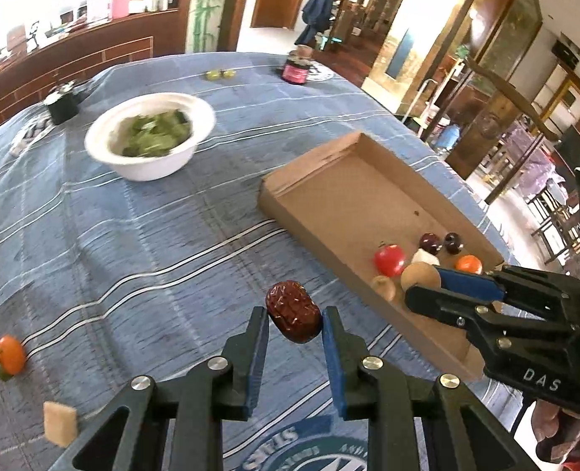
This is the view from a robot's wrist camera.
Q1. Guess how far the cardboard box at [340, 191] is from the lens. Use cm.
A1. 31.7

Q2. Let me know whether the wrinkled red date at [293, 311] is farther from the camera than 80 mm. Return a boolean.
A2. true

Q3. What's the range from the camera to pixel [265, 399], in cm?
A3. 16.8

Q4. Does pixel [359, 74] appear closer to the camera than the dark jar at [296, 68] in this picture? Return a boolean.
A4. false

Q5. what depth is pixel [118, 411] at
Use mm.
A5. 50

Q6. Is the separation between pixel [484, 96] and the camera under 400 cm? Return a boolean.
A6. true

